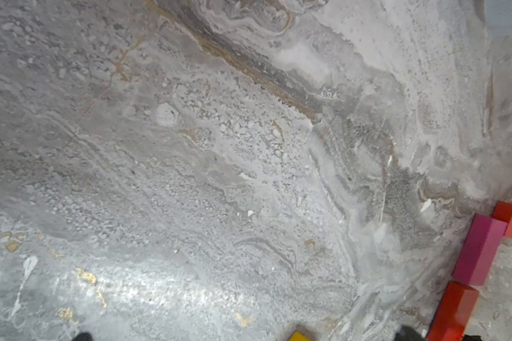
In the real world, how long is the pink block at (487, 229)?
Somewhere around 6.1 centimeters.
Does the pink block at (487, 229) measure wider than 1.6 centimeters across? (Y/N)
Y
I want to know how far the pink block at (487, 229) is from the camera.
Depth: 27.0 centimeters.
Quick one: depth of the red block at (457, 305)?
Approximately 27.8 centimeters.
